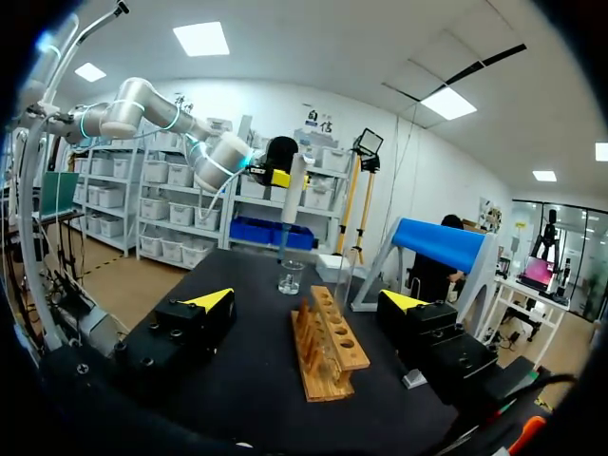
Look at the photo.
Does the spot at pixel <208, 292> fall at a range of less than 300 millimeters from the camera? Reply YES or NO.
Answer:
NO
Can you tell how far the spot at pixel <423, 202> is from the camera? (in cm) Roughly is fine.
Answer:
I'd estimate 279 centimeters.
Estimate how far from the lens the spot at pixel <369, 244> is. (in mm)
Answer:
2706 millimeters or so.
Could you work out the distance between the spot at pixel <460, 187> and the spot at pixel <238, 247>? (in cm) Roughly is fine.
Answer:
About 382 centimeters, straight-line.
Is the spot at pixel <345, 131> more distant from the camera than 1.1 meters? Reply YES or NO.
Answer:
YES
